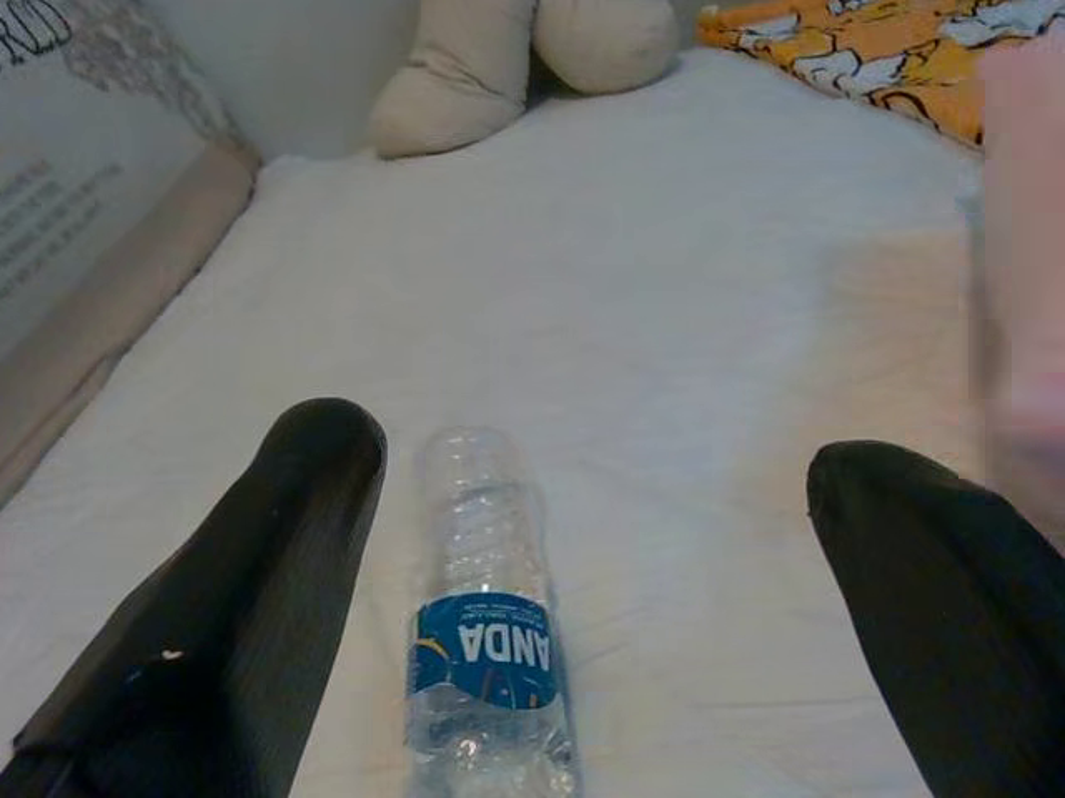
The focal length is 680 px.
Measure the width of the blue label at (x=483, y=644) from the image.
(a) 113 millimetres
(b) 13 millimetres
(c) 56 millimetres
(d) 27 millimetres
c
